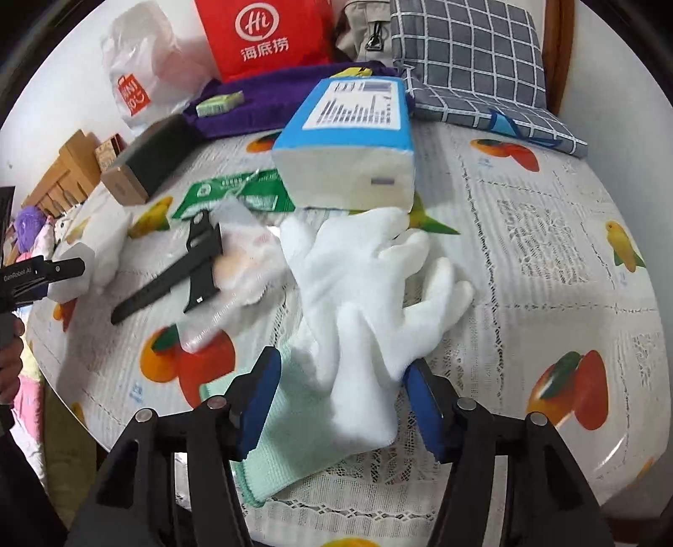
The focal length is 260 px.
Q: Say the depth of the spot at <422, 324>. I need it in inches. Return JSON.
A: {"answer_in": 4.4}
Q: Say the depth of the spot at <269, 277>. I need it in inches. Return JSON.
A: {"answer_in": 6.3}
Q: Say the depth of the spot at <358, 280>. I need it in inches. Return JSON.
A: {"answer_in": 4.6}
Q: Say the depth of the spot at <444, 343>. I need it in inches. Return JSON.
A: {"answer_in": 5.0}
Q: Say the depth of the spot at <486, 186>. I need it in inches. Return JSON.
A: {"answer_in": 7.3}
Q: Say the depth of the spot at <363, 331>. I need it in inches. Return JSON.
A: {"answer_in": 4.3}
